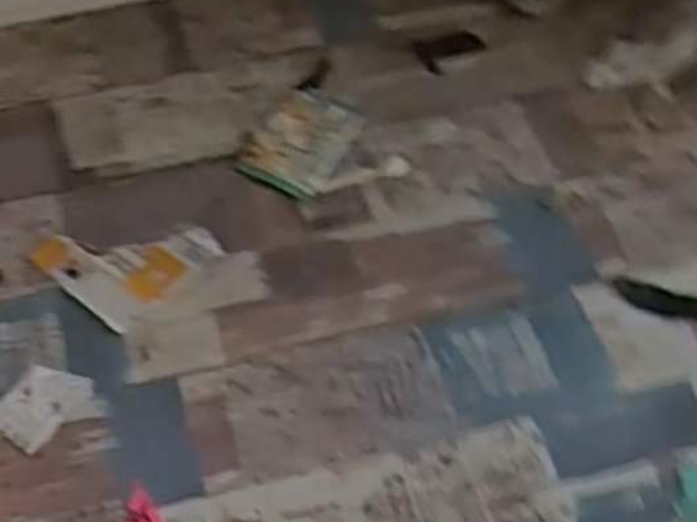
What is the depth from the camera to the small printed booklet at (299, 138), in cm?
131.1
